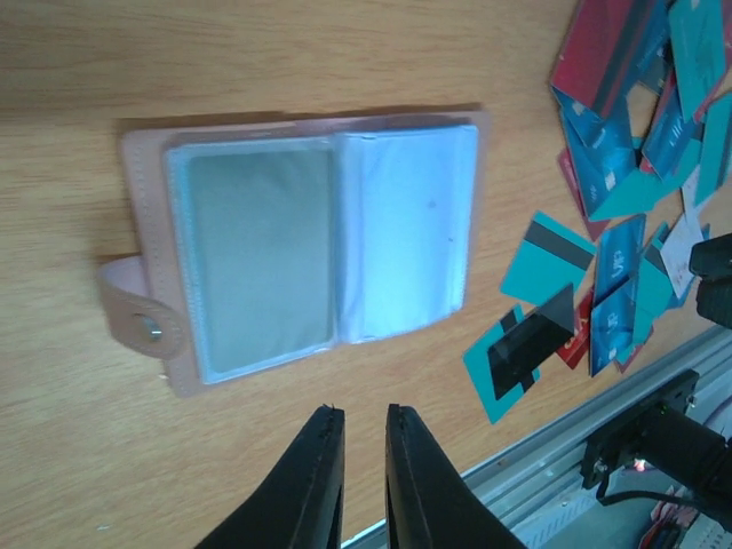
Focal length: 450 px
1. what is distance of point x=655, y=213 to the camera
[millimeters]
344 mm from the camera.
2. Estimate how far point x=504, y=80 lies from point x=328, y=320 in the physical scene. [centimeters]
Close to 14.3 cm.
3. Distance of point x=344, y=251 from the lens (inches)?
7.3 in, roughly.
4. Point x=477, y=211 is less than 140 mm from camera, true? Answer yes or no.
no
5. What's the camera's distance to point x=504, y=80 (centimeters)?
Estimated at 21.5 cm.
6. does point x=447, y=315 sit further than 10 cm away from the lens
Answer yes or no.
yes
